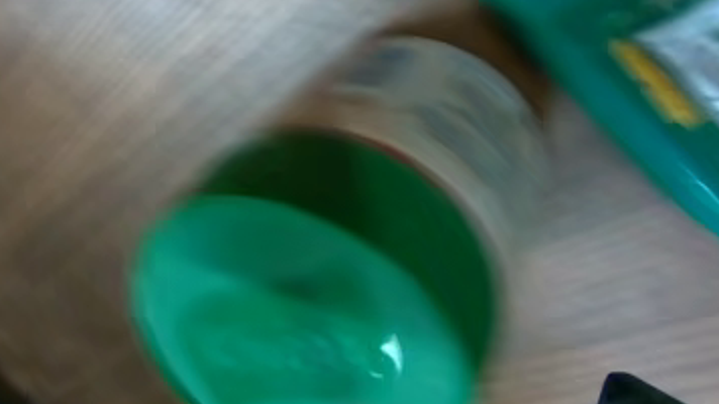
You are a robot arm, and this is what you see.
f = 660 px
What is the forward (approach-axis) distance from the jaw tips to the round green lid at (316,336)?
1.5 cm
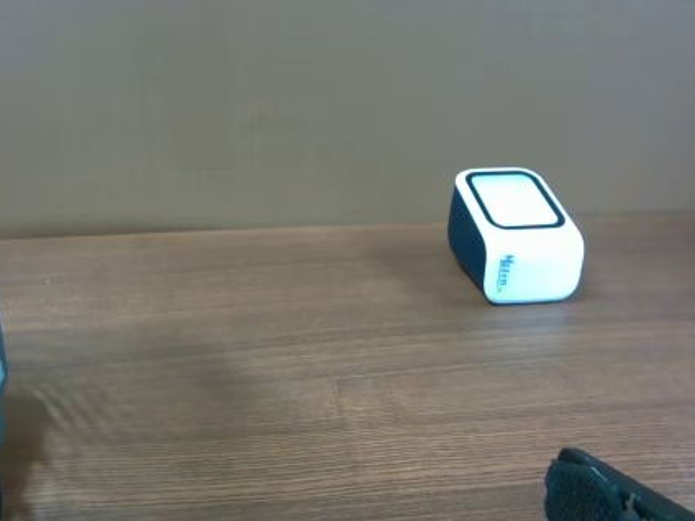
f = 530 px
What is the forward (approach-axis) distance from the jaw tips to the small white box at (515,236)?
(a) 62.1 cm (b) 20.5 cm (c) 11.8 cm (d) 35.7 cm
d
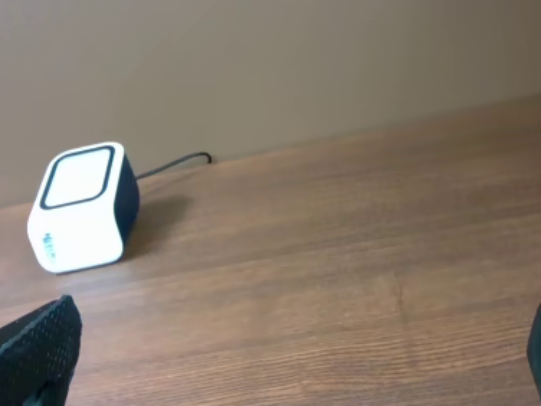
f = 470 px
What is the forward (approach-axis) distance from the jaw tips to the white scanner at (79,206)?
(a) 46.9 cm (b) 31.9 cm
b
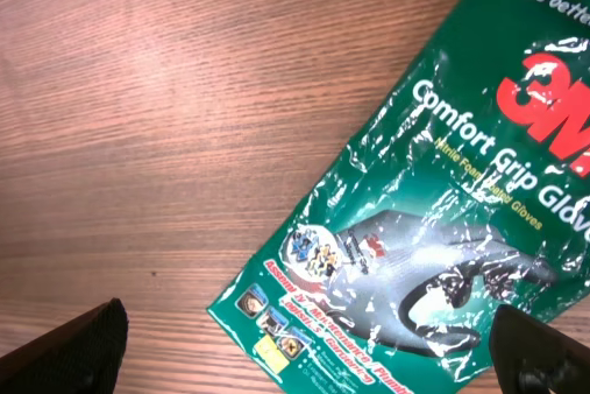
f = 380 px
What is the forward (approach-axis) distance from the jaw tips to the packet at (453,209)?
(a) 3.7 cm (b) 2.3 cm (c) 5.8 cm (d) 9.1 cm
d
